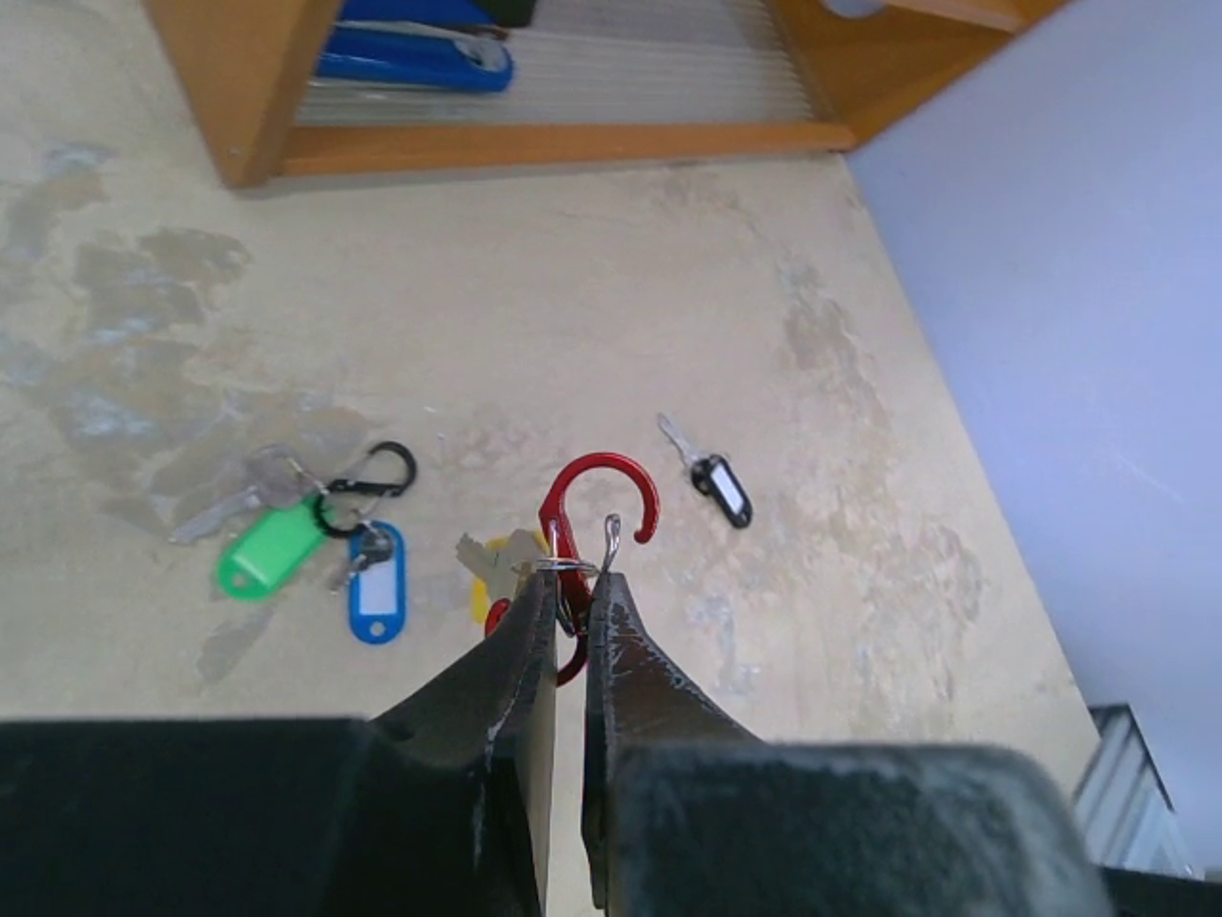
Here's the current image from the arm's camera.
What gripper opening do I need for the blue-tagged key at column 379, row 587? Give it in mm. Just about 21mm.
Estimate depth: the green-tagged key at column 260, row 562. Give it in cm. Depth: 27.0cm.
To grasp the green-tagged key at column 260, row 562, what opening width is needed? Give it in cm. It's about 2.2cm across.
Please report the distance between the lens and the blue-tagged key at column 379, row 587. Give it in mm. It's about 295mm away.
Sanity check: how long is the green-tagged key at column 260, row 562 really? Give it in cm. It's 4.0cm long.
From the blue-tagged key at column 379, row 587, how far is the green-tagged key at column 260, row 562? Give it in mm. Just about 45mm.
